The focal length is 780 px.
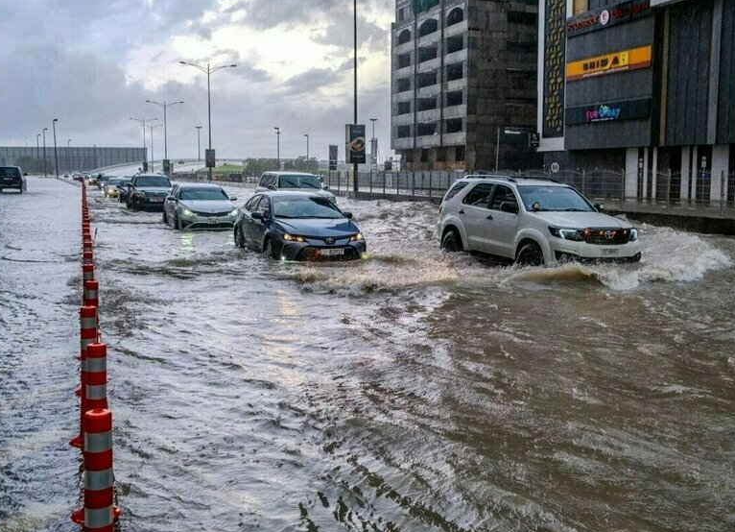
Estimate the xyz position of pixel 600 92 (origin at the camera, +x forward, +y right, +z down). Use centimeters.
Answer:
(4439, 1329, -989)

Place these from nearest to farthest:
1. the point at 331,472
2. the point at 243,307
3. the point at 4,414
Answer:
1. the point at 331,472
2. the point at 4,414
3. the point at 243,307

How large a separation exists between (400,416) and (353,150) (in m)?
39.1

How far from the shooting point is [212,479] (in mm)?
4671

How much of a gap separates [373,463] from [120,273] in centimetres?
1020

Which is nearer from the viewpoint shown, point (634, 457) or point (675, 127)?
point (634, 457)

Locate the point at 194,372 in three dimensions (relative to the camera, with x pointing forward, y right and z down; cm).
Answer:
(724, -162, 99)

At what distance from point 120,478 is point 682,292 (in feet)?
30.2

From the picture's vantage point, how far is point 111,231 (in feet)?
75.4

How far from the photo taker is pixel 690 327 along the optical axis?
9.13 metres

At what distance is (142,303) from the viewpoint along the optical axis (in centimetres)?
1084

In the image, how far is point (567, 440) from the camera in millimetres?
5288

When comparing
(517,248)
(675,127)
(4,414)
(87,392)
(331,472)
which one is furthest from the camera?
(675,127)

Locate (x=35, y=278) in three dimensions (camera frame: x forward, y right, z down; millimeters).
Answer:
(13063, -5597, 202)

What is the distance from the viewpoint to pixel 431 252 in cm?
1663

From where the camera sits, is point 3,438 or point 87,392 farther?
point 3,438

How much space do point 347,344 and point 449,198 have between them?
312 inches

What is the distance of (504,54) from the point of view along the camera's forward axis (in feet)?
243

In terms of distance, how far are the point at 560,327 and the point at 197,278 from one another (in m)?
6.66

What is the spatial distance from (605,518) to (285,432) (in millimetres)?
2313

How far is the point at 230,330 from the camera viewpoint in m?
9.08

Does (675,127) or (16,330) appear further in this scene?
(675,127)

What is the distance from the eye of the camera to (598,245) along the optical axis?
12240 millimetres
